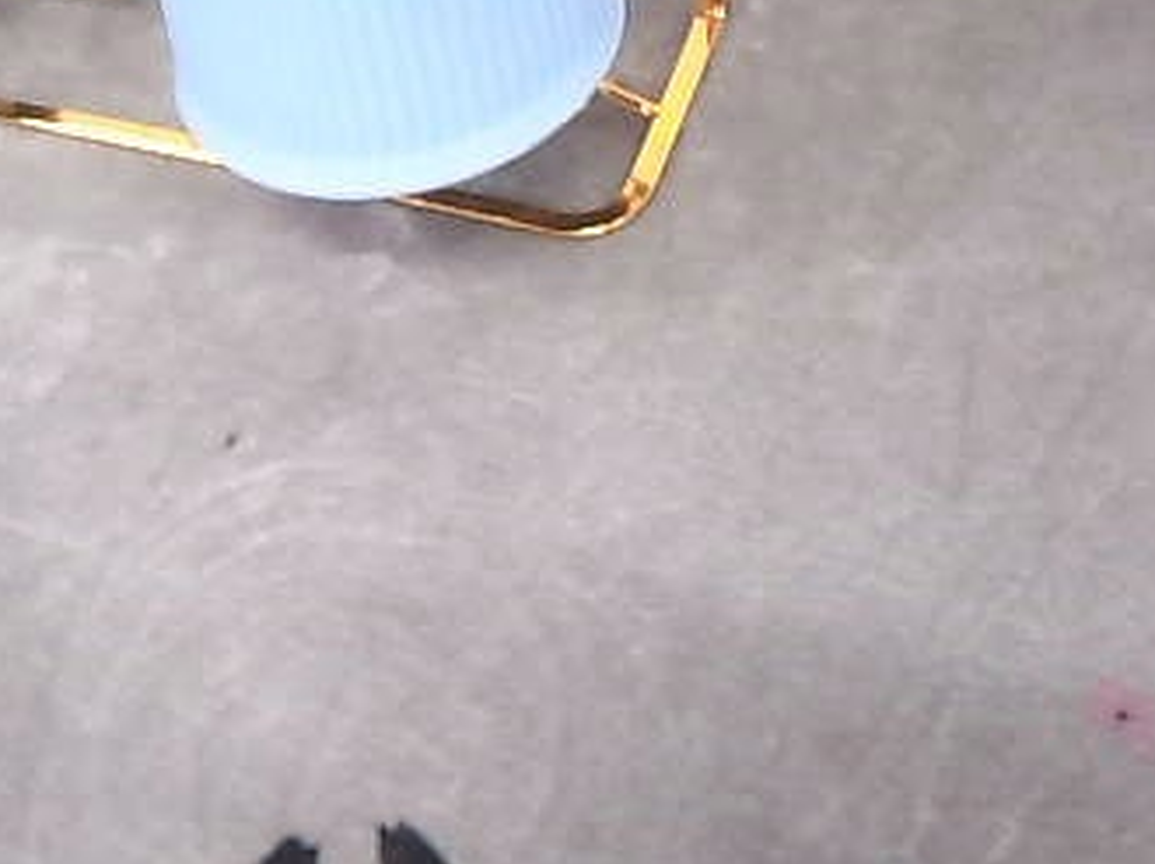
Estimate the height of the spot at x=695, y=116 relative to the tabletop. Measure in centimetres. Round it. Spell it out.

zero centimetres

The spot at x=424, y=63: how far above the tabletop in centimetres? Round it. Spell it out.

six centimetres

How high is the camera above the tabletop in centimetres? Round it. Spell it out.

twenty-four centimetres

